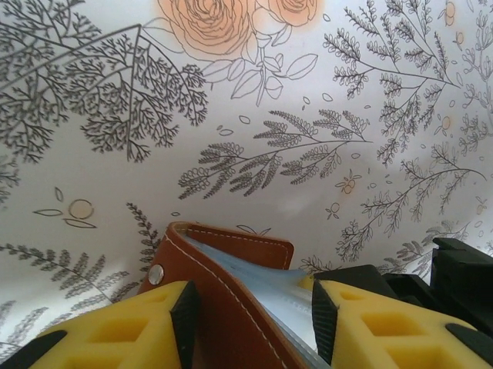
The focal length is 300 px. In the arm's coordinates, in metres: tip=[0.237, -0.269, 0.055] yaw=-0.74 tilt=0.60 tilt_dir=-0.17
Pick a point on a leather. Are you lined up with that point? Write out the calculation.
Leather: pixel (239, 337)
Where the gripper would land if it went straight down: (220, 265)
Gap right in the image ≈ -0.011 m, ignoring height (the point only appears right of the landing spot because of the viewpoint)
Gap up in the image ≈ -0.004 m
Image right, in the arm's axes = (cos(yaw), sin(yaw)) = (cos(-0.74), sin(-0.74)) = (0.738, -0.674)
Image up, in the arm's axes = (-sin(yaw), cos(yaw)) = (0.674, 0.738)
Move = gap right · image right + gap up · image up = -0.011 · (0.738, -0.674) + (-0.004) · (0.674, 0.738) = (-0.011, 0.004) m
New position = tip + move = (0.237, -0.269) + (-0.011, 0.004) = (0.226, -0.265) m
Distance to move = √((-0.011)² + 0.004²) = 0.012 m
Lined up (within 0.02 m)? 0.012 < 0.02, so yes
